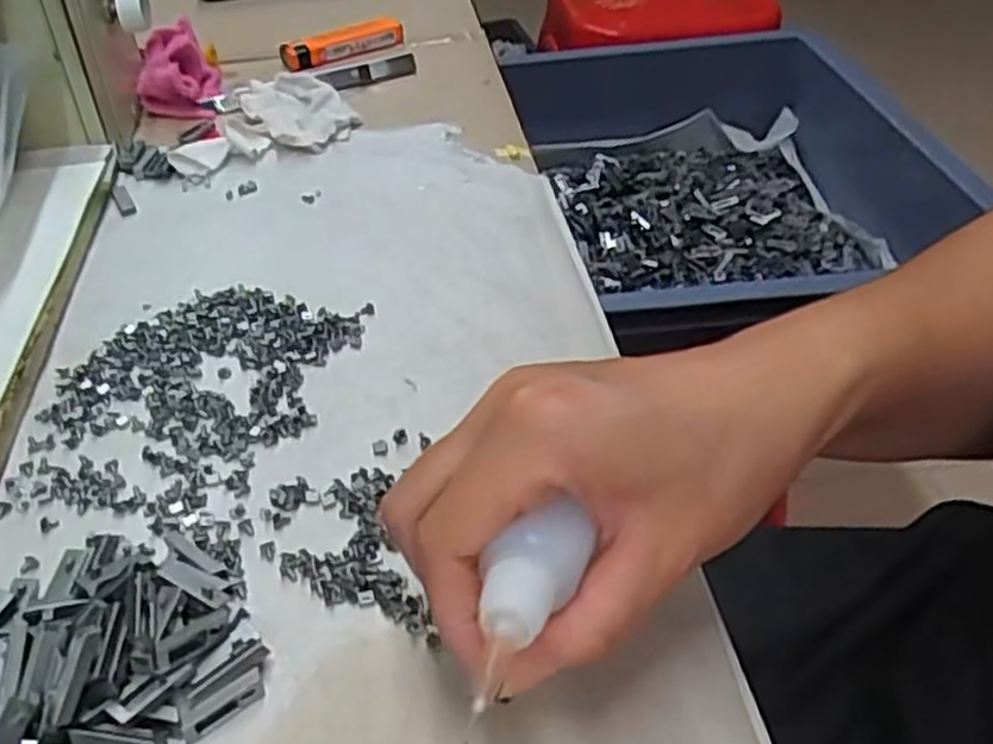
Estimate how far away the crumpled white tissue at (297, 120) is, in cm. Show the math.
Endpoints: (218, 127), (358, 114)
Real size ≈ 8.0 cm
Size in the image = √((358 - 218)² + (127 - 114)²) = 141 px
Focal length ≈ 880 px
Depth = focal length × real size / size in the image = 880 × 8.0 / 141 = 49.9 cm
